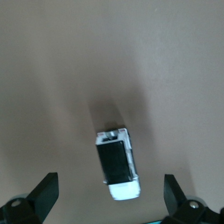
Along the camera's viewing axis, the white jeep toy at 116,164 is twenty-seven centimetres out.
